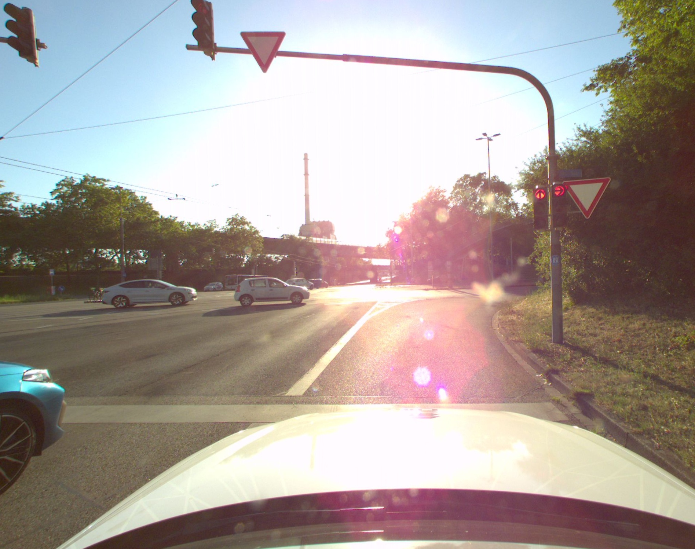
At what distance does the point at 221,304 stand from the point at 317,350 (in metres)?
16.5

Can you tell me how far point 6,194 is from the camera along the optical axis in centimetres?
6185

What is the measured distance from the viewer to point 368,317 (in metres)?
12.8

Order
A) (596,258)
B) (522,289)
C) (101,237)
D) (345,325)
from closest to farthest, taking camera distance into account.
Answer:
(596,258), (345,325), (522,289), (101,237)

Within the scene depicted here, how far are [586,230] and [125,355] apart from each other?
11.3 metres

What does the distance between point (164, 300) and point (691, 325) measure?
79.2 ft

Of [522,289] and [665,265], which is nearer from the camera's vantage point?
[665,265]

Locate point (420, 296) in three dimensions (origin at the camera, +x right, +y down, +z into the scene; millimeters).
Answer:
(4873, 1444, 22585)

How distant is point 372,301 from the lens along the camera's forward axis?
2006 centimetres

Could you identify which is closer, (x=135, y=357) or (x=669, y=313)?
(x=669, y=313)

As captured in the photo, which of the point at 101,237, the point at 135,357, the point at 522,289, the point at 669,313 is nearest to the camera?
the point at 669,313

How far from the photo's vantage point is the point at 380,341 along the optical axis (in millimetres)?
8107

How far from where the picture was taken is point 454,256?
73.4 metres

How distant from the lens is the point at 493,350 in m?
6.64

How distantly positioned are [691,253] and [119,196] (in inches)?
2820

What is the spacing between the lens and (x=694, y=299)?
19.3 feet

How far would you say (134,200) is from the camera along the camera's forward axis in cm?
7546

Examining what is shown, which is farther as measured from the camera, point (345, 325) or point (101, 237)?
point (101, 237)

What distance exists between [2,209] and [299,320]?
68.4 meters

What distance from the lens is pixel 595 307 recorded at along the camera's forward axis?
27.3 feet

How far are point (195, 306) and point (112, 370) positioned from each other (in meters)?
16.9

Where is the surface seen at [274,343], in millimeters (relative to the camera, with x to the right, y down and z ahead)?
(-1588, 1572, 8559)

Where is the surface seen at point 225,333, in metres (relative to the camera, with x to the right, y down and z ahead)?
(-3.26, 1.61, 10.56)
